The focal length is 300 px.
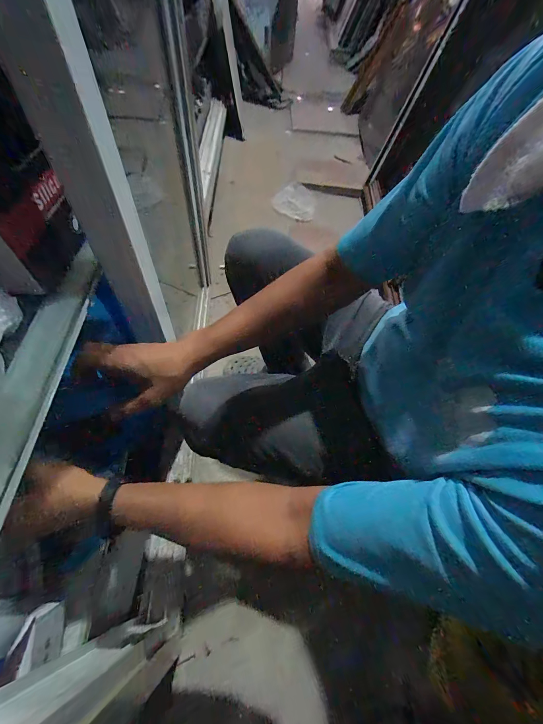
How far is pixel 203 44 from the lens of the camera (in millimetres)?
1709

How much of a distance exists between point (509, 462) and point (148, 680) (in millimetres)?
742

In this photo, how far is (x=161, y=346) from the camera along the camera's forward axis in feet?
1.32

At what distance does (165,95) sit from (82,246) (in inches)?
31.94

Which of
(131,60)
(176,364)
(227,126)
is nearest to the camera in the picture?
(176,364)

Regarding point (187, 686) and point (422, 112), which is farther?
point (422, 112)

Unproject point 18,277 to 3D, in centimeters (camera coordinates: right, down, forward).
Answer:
(-30.0, -10.1, 35.7)

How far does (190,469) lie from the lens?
739 mm

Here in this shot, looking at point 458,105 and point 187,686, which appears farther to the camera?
point 458,105

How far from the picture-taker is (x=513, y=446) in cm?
18.1

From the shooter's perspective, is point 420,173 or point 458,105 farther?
point 458,105

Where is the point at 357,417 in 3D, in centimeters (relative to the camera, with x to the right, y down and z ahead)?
(12.9, 8.3, 44.9)

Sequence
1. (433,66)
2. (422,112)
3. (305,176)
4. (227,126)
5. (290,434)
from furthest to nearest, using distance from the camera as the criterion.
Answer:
1. (227,126)
2. (305,176)
3. (422,112)
4. (433,66)
5. (290,434)

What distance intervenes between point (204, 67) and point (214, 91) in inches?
5.59

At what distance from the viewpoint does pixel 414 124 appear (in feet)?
4.57

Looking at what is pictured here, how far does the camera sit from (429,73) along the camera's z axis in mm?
1232

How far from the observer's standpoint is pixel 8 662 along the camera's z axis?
29.7 cm

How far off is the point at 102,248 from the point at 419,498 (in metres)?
0.48

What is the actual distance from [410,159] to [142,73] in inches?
50.92

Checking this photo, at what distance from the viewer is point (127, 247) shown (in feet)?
1.44

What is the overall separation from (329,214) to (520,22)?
0.97 metres

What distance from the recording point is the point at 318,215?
1.57m

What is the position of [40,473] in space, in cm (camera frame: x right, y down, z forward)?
(-26.0, 12.6, 33.8)
